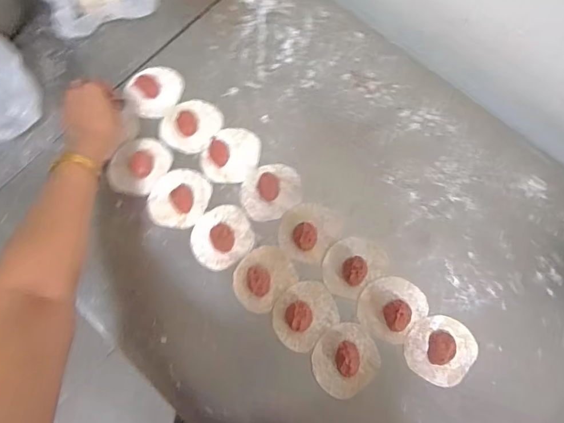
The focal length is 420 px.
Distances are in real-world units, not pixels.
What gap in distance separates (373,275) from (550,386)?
0.247 m

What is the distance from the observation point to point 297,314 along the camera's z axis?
1.751ft

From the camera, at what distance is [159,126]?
2.019 ft

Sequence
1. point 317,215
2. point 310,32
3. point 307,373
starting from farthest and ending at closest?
point 310,32, point 317,215, point 307,373

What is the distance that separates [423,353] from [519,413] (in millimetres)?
129

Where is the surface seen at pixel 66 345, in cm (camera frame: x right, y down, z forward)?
(-17.1, 10.6, 32.0)

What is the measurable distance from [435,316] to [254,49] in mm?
473

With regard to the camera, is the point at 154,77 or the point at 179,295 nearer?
the point at 179,295

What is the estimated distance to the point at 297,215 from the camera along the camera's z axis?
0.588 metres

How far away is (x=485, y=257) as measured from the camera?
59.7cm

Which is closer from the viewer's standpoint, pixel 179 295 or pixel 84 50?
pixel 179 295

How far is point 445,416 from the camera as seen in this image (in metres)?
0.531

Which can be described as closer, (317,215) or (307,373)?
(307,373)

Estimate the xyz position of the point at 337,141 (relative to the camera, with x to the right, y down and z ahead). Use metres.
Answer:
(0.081, -0.104, 0.631)

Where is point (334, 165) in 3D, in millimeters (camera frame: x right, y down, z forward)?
(75, -68, 620)

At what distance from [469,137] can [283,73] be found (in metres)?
0.291

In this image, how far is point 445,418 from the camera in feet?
1.742

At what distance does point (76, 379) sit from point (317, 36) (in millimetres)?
1064

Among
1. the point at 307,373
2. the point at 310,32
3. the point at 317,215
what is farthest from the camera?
the point at 310,32

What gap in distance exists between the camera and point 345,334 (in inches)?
21.61

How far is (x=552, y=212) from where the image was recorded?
0.618 meters

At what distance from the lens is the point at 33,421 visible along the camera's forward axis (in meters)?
0.248

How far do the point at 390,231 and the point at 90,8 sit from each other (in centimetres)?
56.4
